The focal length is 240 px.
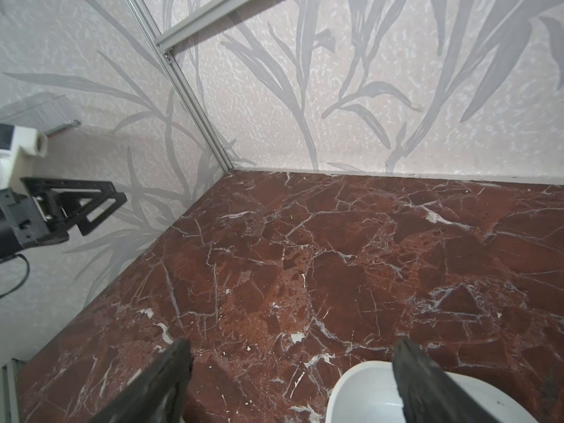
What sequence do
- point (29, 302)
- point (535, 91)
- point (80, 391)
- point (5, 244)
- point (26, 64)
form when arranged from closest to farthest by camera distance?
point (5, 244)
point (535, 91)
point (80, 391)
point (26, 64)
point (29, 302)

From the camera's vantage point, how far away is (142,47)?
2.249 feet

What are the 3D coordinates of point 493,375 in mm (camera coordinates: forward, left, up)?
(240, -220, -159)

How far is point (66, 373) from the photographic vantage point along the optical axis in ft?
1.548

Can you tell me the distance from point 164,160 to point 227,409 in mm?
671

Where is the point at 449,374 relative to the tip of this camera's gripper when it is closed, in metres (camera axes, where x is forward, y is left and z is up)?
(0.108, -0.145, -0.082)

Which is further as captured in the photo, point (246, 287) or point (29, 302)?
point (29, 302)

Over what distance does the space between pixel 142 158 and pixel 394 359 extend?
2.636 ft

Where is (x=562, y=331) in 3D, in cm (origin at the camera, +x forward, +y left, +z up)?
(24.2, -29.7, -11.8)

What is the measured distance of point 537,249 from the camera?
305 mm

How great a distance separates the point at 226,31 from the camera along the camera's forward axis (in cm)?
57.1

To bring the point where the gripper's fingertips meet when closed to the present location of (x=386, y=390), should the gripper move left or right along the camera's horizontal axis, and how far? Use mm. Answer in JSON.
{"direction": "right", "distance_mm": 107}

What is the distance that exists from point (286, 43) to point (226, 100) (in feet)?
0.900

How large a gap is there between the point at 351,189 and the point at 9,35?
30.68 inches

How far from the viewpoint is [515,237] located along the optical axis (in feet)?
1.071

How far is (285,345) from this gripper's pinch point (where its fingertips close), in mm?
283

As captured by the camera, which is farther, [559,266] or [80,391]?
[80,391]

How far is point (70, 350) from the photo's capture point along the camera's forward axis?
1.683 ft

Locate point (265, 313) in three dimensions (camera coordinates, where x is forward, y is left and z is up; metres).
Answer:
(0.396, 0.027, -0.159)

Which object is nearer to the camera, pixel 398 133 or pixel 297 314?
pixel 297 314

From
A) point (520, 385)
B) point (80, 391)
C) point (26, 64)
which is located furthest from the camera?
point (26, 64)

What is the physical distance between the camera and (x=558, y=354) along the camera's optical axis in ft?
0.761

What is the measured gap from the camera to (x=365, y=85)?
47.1 centimetres

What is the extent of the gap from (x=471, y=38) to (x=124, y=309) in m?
0.797

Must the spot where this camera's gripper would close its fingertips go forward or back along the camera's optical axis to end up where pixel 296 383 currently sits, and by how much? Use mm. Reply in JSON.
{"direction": "forward", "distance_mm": 210}

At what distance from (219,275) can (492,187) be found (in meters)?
0.531

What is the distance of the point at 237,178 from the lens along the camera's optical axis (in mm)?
803
